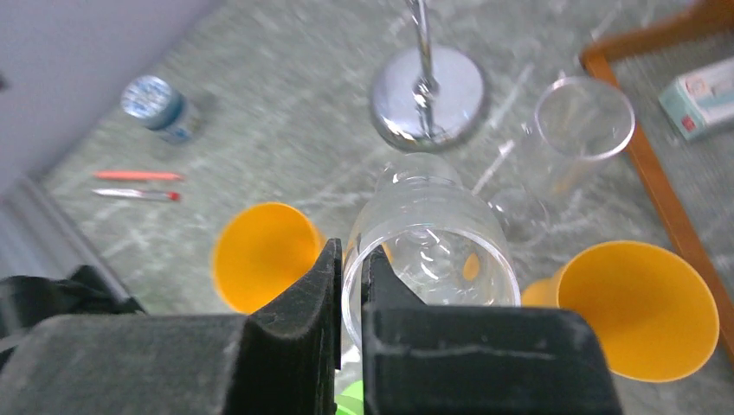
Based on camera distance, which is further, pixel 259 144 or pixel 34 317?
pixel 259 144

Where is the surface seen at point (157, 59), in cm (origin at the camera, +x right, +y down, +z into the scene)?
(-33.8, -23.0, 58.3)

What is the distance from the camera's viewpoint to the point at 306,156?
1.574 feet

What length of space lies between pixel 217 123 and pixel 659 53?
0.562 metres

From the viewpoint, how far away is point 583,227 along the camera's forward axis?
0.395 m

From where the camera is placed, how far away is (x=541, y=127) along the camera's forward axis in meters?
0.232

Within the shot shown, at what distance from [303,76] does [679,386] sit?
0.542m

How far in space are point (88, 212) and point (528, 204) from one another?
1.881 feet

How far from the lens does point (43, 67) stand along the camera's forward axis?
0.488m

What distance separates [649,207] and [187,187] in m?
0.548

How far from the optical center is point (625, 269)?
0.825ft

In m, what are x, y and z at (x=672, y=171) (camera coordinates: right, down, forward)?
(0.315, -0.036, 0.391)

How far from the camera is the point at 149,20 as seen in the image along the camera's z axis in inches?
21.58

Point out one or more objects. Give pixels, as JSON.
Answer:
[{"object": "clear tumbler", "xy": [582, 121]}, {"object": "clear wine glass", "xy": [432, 225]}]

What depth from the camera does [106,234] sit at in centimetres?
49.7

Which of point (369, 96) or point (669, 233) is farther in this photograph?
point (369, 96)

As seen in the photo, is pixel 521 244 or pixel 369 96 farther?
pixel 369 96

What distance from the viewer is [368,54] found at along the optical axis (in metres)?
0.513
